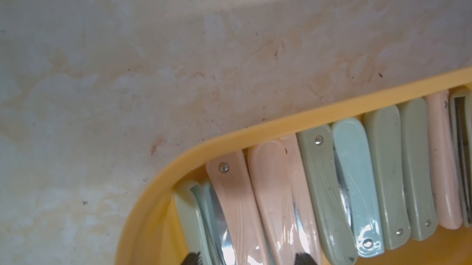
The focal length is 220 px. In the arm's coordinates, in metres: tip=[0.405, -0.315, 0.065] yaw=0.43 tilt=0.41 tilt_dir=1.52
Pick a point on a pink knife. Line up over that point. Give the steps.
Pink knife: at (244, 216)
Spot straight below the gripper: (230, 227)
Gap right in the image ~ 0.007 m
Gap up in the image ~ 0.004 m
Image right, in the arm's axes = (cos(yaw), sin(yaw)) = (cos(0.43), sin(0.43)) = (0.909, 0.417)
Image up, in the arm's axes = (-sin(yaw), cos(yaw)) = (-0.417, 0.909)
Move = gap right * image right + gap up * image up = 0.007 * (0.909, 0.417) + 0.004 * (-0.417, 0.909) = (0.005, 0.007) m
Goal = tip + move = (0.405, -0.315) + (0.005, 0.007) = (0.410, -0.308) m
Distance to move = sqrt(0.005**2 + 0.007**2) = 0.009 m
Lined up to begin with (within 0.02 m)? 0.009 < 0.02, so yes
